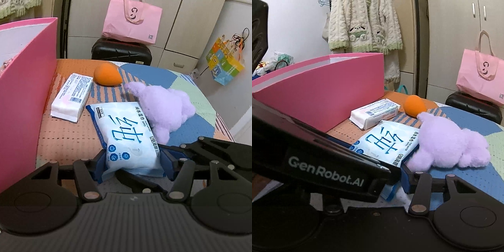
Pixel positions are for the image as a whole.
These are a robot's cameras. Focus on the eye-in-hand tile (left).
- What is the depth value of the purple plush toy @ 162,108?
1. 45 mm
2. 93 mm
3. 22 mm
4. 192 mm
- 4.
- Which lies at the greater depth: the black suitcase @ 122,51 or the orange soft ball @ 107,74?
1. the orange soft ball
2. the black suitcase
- 2.
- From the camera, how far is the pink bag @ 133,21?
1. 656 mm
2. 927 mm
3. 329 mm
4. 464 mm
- 1.
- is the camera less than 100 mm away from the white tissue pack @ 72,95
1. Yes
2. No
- 2.
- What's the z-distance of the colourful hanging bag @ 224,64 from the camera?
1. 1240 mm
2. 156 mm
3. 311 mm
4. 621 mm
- 4.
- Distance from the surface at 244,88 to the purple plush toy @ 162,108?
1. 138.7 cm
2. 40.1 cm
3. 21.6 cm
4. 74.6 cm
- 4.
